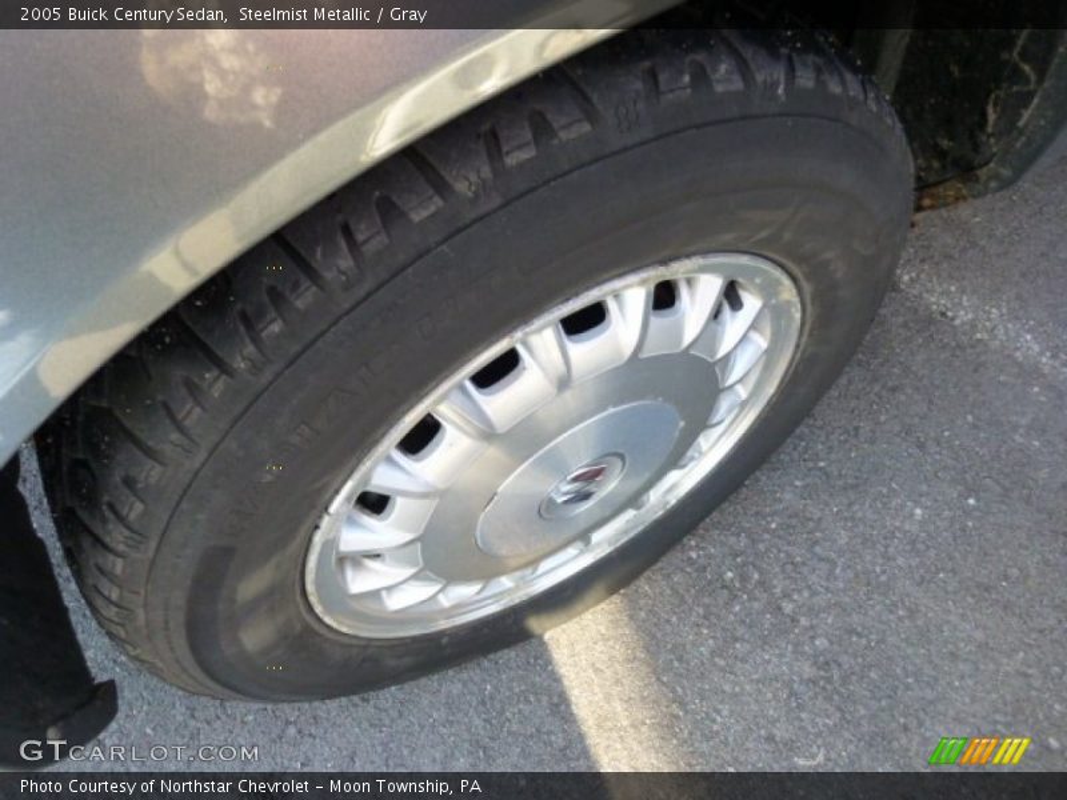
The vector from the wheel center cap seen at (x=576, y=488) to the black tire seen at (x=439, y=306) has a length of 0.28 m.
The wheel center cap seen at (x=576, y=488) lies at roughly 1.12 m from the camera.
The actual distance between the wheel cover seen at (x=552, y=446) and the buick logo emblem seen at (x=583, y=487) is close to 0.09 m.
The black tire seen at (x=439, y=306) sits 0.89 m from the camera.
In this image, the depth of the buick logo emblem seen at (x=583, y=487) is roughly 1.12 m.
